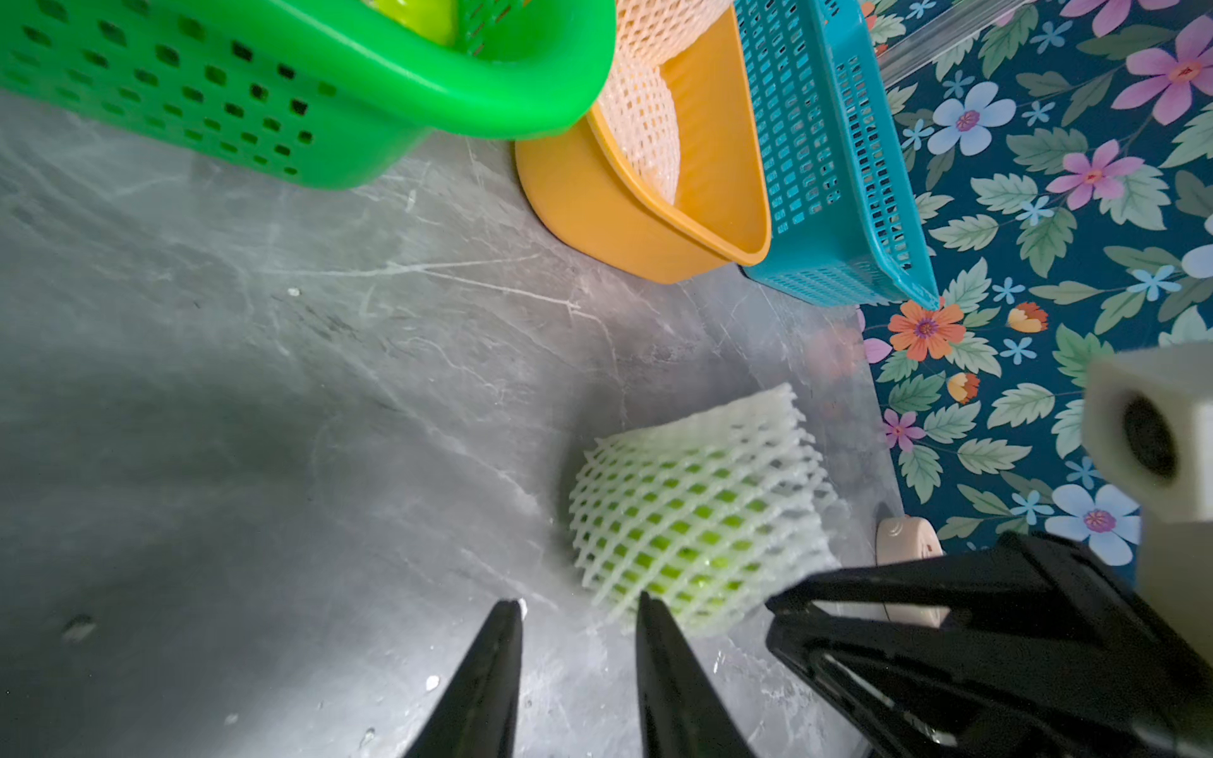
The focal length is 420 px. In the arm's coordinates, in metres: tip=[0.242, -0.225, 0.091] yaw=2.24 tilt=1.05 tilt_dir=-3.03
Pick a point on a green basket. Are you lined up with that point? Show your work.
Green basket: at (179, 64)
Spot straight below the gripper: (586, 621)
Gap right in the picture ≈ -0.093 m
Gap up in the picture ≈ 0.104 m
Picture right, in the arm's axes = (cos(yaw), sin(yaw)) = (cos(2.24), sin(2.24)) = (-0.620, 0.784)
Picture up, in the arm's axes = (-sin(yaw), cos(yaw)) = (-0.784, -0.620)
Move = gap right × picture right + gap up × picture up = -0.093 × (-0.620, 0.784) + 0.104 × (-0.784, -0.620) = (-0.024, -0.137) m
New position = tip + move = (0.242, -0.225) + (-0.024, -0.137) = (0.218, -0.362) m
Distance to move = √((-0.024)² + (-0.137)²) = 0.139 m
Lined up (within 0.02 m)? 0.139 ≥ 0.02, so no
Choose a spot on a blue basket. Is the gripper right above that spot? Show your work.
Blue basket: at (848, 254)
Spot straight below the gripper: (586, 621)
Gap right in the picture ≈ 0.244 m
Gap up in the picture ≈ 0.201 m
Picture right, in the arm's axes = (cos(yaw), sin(yaw)) = (cos(2.24), sin(2.24)) = (-0.620, 0.784)
Picture up, in the arm's axes = (-sin(yaw), cos(yaw)) = (-0.784, -0.620)
Move = gap right × picture right + gap up × picture up = 0.244 × (-0.620, 0.784) + 0.201 × (-0.784, -0.620) = (-0.309, 0.067) m
New position = tip + move = (0.242, -0.225) + (-0.309, 0.067) = (-0.067, -0.158) m
Distance to move = √((-0.309)² + 0.067²) = 0.316 m
Lined up (within 0.02 m)? 0.316 ≥ 0.02, so no
